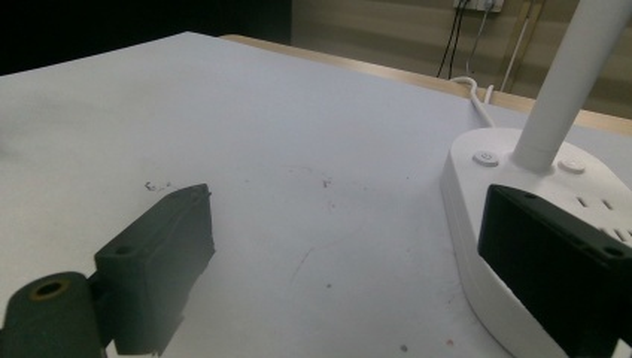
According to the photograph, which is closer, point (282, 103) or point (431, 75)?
point (282, 103)

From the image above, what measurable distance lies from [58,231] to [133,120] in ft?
0.502

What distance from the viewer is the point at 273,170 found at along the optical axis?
25.4 cm

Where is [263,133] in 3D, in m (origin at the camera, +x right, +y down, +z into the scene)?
(-0.049, -0.042, 0.302)

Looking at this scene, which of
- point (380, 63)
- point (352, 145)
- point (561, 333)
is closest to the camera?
point (561, 333)

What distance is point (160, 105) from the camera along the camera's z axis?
0.350m

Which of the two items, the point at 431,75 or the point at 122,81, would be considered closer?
the point at 122,81

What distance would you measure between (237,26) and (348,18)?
60.5 centimetres

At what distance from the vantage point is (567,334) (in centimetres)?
6.7

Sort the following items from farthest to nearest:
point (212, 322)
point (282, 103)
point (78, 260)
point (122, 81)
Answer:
point (122, 81) > point (282, 103) > point (78, 260) > point (212, 322)

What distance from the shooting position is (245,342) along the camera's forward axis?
0.148 m

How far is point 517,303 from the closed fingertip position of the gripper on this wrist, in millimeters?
89

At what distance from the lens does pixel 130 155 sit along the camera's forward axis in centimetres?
27.2

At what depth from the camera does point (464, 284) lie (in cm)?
16.8

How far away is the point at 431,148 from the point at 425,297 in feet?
0.496

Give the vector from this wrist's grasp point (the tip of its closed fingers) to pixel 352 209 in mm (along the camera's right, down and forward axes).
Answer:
(16, 14, 107)

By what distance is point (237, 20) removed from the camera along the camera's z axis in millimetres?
1123

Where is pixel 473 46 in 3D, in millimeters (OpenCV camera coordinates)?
(635, -530, 1297)

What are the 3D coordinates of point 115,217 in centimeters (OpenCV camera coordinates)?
(-13.2, 2.5, 21.2)

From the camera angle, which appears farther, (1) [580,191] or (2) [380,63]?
(2) [380,63]

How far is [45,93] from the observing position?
374 millimetres

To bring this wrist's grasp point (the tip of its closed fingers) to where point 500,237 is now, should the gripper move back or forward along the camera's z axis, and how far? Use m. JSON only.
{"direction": "back", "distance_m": 0.026}

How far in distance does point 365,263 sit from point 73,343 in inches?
5.92

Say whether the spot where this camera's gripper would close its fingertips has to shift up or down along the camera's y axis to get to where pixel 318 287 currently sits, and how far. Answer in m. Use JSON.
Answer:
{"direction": "down", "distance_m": 0.051}

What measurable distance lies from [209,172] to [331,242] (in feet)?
0.383

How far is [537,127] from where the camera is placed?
0.189 metres

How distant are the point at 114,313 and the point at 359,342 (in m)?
0.115
